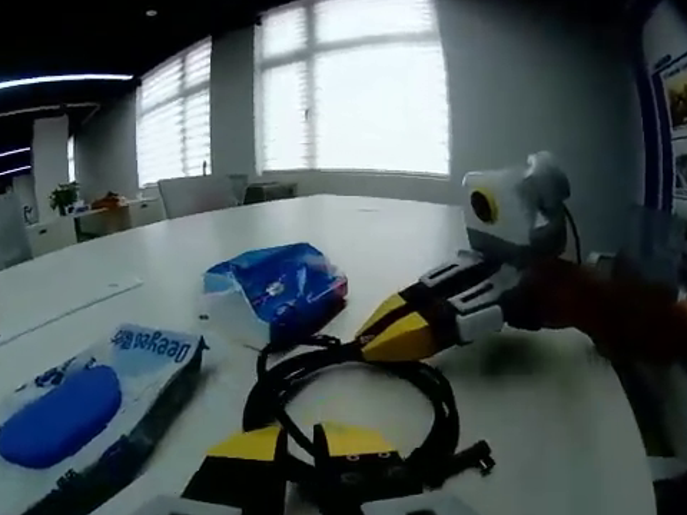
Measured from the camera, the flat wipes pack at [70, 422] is 10 centimetres away.
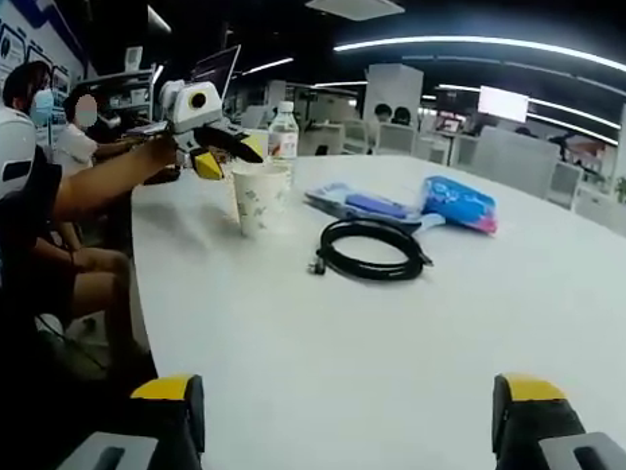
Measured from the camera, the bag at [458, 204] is 42 centimetres away.
